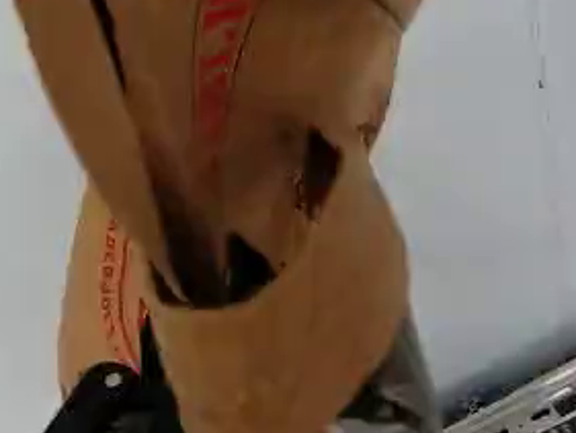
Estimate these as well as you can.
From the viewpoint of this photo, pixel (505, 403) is 60.8 cm away.
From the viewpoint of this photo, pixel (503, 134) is 53.6 cm away.
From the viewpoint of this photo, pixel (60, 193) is 53.1 cm away.
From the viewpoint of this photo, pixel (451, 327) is 62.9 cm away.
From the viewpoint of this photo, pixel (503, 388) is 66.9 cm away.
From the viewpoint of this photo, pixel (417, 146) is 53.5 cm away.
